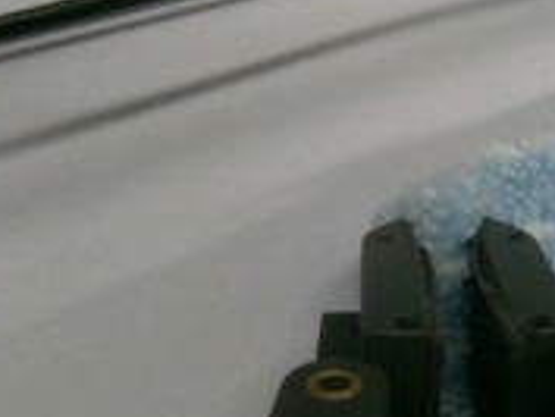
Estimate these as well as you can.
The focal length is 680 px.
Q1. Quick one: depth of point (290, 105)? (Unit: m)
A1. Approximately 0.14 m

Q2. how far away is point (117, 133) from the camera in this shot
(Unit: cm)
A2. Approximately 13 cm

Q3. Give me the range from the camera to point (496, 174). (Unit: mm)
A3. Approximately 99 mm

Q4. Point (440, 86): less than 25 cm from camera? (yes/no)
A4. Yes

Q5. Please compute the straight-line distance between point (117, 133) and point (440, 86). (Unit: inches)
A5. Approximately 3 in

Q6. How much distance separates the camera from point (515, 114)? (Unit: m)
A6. Approximately 0.15 m

